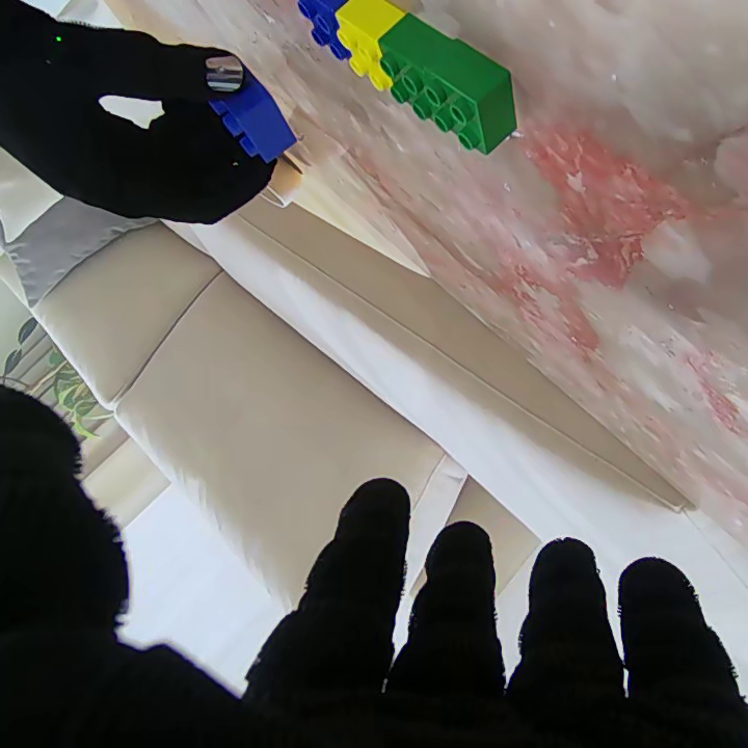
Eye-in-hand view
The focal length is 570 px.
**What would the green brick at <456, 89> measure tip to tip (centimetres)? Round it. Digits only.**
7

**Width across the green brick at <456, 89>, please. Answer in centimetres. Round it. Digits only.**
4

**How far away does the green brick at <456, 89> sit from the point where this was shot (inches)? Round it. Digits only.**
9

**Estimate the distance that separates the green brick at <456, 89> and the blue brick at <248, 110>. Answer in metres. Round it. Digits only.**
0.10

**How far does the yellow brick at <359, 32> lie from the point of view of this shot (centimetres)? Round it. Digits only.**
25

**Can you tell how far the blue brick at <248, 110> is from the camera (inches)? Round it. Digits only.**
10

